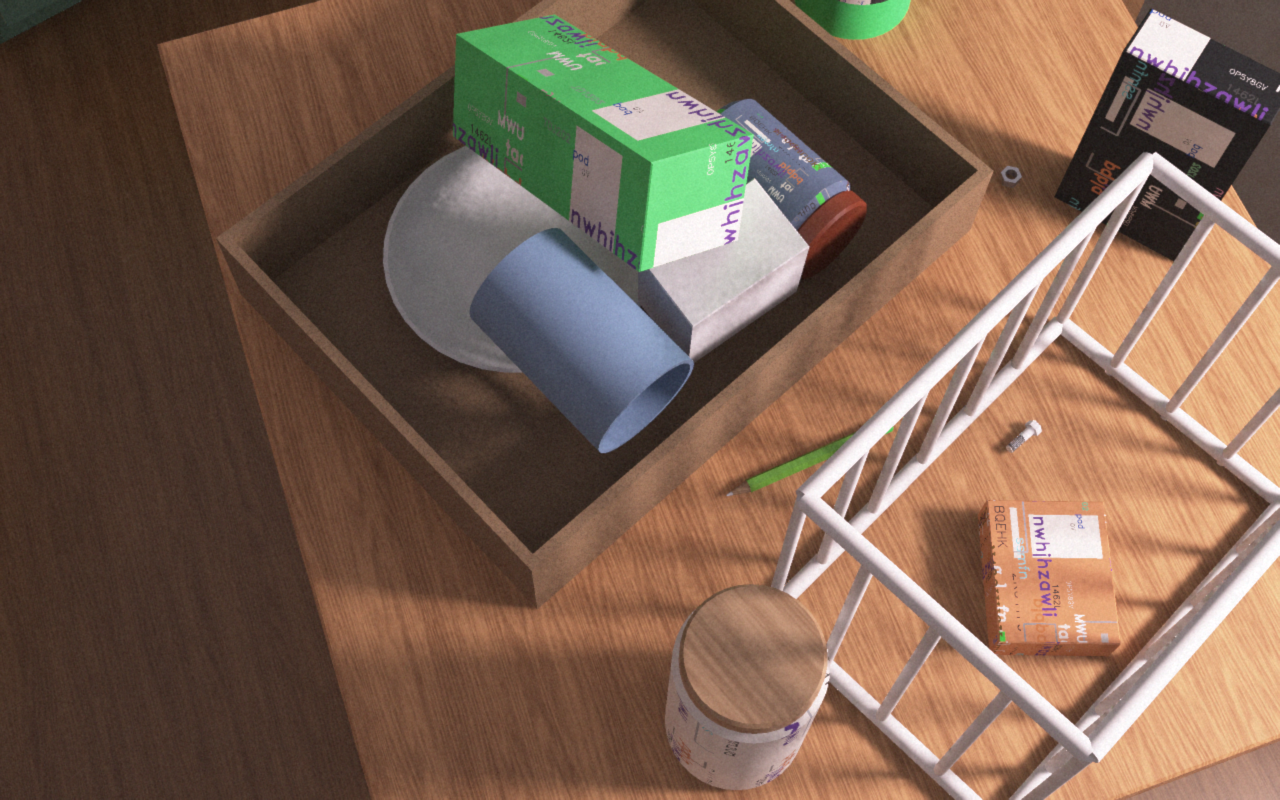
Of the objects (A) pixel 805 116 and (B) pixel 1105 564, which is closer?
(B) pixel 1105 564

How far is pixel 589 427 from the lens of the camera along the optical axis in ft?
3.008

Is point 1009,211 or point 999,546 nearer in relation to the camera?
point 999,546

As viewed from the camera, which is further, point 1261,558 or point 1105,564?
point 1105,564

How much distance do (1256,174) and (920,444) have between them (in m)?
0.673

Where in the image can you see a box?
[1048,578]

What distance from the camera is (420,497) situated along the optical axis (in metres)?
1.020

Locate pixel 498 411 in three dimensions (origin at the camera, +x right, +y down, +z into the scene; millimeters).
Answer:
(-92, 7, 1042)

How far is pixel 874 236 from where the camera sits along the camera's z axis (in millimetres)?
1101

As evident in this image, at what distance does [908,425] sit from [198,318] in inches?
42.92

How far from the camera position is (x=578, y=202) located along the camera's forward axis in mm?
947

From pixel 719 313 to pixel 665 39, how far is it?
29.8 centimetres

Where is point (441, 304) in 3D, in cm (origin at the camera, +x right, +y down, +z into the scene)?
(-13.2, -6.3, 106.4)

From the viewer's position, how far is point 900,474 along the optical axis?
101.8 cm

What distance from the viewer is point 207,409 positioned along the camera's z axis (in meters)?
1.717

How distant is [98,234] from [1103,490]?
1219 mm

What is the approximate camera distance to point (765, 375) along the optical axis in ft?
3.245

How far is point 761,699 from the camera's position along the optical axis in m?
0.816
